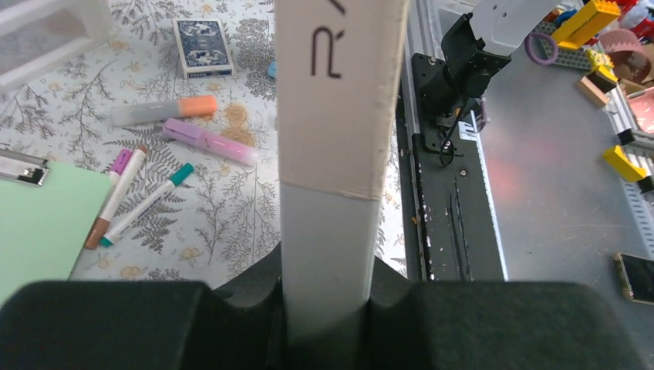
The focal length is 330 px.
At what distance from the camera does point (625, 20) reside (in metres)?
2.672

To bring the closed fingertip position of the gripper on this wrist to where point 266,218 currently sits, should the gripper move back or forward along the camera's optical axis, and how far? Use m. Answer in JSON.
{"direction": "forward", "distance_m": 0.255}

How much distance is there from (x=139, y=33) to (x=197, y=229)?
0.289 m

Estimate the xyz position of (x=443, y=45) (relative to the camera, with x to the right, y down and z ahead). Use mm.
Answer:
(165, -206, 473)

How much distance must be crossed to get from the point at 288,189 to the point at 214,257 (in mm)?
337

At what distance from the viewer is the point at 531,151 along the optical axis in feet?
1.973

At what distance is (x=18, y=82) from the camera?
36.9cm

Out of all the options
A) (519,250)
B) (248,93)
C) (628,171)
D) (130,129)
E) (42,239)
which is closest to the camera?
(42,239)

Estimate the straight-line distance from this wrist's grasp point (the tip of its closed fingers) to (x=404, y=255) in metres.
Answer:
0.319

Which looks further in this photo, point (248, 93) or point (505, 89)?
point (505, 89)

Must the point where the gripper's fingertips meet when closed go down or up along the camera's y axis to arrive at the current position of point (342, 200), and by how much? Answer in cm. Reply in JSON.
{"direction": "up", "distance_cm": 1.6}

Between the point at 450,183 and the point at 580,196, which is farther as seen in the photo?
the point at 580,196

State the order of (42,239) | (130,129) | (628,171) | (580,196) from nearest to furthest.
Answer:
(42,239)
(130,129)
(580,196)
(628,171)

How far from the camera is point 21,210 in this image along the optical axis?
32.0cm

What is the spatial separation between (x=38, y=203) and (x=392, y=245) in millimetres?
397

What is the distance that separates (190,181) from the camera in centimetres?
39.3

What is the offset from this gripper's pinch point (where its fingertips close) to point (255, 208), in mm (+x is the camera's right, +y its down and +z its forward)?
(-87, 6, 256)

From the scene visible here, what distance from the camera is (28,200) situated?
12.81 inches

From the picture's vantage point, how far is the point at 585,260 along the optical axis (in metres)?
0.537

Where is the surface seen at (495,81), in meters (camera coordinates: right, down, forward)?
(0.328, -0.211, 0.648)

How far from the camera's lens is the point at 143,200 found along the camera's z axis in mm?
361

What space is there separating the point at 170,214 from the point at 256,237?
99mm

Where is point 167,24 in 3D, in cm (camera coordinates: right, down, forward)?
(-22.9, -23.4, 46.7)

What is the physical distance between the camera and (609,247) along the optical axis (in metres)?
0.566

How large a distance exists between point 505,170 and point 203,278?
499mm

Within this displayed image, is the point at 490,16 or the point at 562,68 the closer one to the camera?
the point at 490,16

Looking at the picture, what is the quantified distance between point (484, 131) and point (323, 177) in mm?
600
